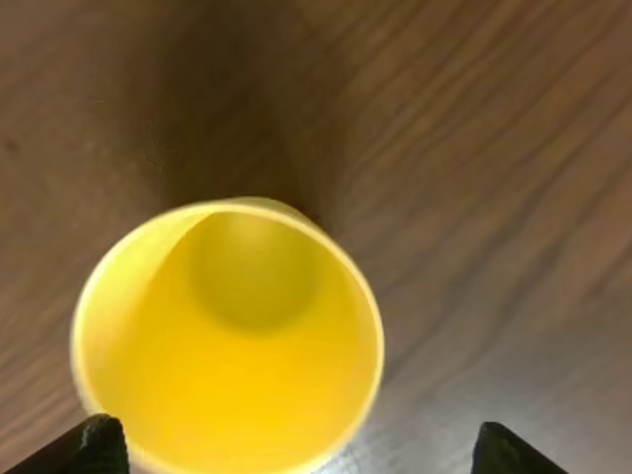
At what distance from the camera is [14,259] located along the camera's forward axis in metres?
0.218

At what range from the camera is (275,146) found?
0.212 metres

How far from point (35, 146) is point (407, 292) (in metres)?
0.154

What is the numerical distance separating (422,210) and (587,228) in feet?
0.211

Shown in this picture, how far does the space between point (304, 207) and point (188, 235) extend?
4.6 centimetres

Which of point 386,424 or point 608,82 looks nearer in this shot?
point 608,82

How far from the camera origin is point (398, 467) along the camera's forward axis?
24.0 centimetres

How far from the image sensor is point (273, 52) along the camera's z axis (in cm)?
20.6

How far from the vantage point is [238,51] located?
205 millimetres

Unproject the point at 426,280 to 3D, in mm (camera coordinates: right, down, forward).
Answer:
(43, 17, 224)

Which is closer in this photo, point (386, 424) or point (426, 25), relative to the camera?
point (426, 25)

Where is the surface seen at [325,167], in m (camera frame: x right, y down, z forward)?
(0.003, -0.026, 0.214)

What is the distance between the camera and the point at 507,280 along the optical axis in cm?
22.5

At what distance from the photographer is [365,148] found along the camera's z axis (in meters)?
0.213

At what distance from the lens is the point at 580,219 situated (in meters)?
0.220

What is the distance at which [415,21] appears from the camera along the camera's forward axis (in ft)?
0.672

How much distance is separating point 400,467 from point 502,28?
0.180 m

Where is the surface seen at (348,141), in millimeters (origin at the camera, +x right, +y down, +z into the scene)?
(12, -35, 213)

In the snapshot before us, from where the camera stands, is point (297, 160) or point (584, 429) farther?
point (584, 429)

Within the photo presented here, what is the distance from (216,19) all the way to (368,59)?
2.23 inches

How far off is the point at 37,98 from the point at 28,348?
10.1 cm
